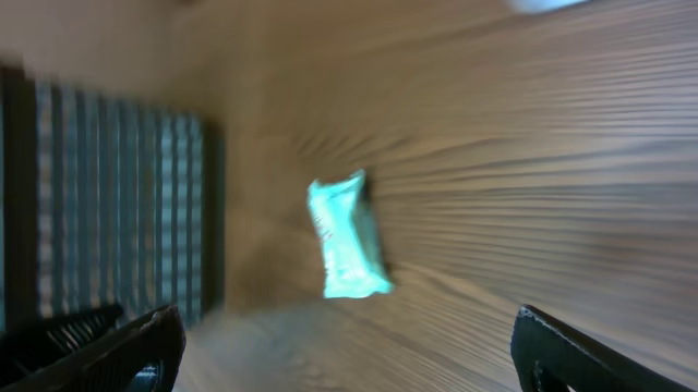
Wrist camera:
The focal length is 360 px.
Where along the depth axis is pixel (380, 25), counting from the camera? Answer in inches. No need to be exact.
14 in
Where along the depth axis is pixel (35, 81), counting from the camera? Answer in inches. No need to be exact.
15 in
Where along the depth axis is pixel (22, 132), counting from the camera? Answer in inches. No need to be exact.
15 in
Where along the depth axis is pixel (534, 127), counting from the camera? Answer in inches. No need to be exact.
10 in
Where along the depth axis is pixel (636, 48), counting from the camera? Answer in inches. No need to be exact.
8 in
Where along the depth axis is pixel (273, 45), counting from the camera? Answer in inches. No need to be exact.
19 in
